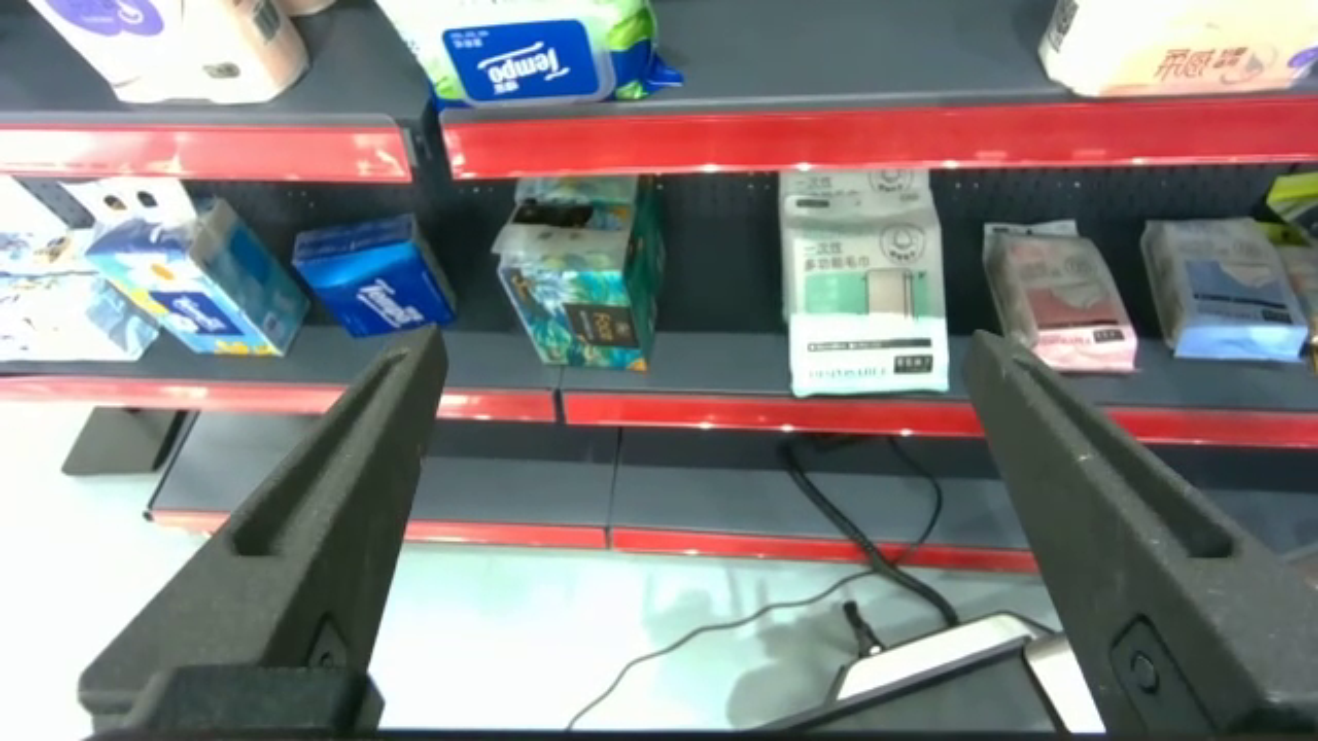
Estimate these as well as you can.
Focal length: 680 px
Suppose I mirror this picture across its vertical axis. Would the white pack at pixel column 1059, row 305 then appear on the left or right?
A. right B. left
B
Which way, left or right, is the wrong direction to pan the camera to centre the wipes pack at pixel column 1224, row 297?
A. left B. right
A
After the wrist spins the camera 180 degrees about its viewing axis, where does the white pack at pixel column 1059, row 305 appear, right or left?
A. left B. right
A
